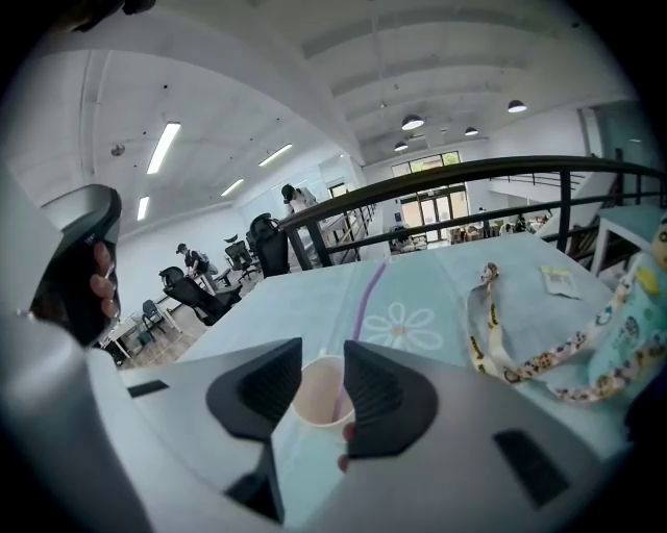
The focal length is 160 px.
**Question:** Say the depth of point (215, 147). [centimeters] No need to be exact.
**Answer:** 297 cm.

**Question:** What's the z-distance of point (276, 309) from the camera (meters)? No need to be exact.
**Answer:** 0.50 m.

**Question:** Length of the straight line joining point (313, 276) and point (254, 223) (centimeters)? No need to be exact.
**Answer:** 67 cm.

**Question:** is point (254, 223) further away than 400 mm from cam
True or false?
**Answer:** True.

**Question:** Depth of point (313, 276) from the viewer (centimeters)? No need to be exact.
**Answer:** 64 cm.

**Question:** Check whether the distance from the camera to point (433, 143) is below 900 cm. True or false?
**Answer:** True.

